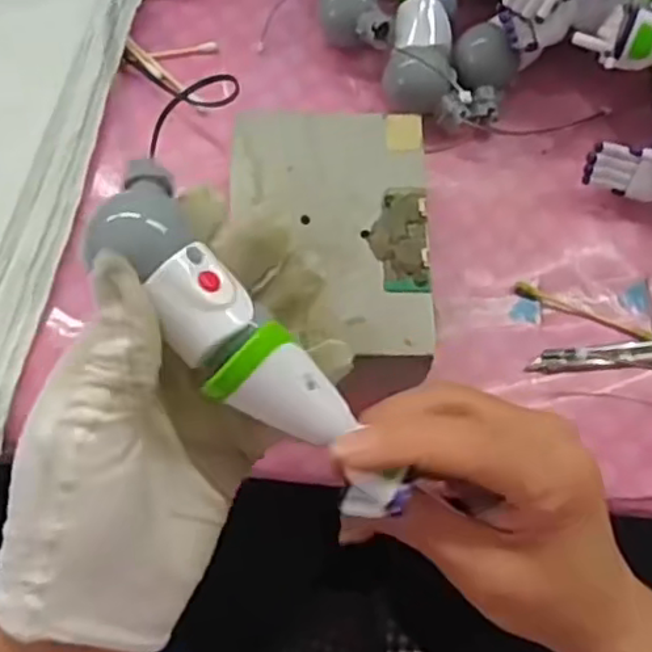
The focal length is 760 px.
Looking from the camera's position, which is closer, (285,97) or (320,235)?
(320,235)

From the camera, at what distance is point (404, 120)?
0.36 m

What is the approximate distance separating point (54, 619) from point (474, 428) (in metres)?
0.14

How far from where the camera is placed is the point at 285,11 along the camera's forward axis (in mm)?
443

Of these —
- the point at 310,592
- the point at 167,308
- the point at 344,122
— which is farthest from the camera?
the point at 310,592

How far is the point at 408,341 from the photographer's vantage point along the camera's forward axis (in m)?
0.33

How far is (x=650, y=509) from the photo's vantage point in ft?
1.19

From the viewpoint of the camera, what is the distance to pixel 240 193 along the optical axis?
0.35 meters

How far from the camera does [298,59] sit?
1.448 feet

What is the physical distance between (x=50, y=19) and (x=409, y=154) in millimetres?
227

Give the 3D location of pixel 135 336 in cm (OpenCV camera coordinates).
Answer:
(-5.7, 0.3, 22.6)

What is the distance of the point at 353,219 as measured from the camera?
0.35 metres

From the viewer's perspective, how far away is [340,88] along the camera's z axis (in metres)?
0.44

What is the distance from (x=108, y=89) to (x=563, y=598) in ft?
1.11

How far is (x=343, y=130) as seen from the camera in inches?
14.32

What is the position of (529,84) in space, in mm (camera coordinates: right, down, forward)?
(116, -137, 432)

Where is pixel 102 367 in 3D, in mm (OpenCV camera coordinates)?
(-67, 13, 227)

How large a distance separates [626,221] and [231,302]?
262mm

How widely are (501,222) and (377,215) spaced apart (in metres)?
0.10

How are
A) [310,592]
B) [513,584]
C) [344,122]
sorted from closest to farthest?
[513,584], [344,122], [310,592]

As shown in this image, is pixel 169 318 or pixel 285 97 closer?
pixel 169 318

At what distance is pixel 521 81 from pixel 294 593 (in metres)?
0.38

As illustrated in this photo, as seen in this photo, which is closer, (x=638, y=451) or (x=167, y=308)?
(x=167, y=308)
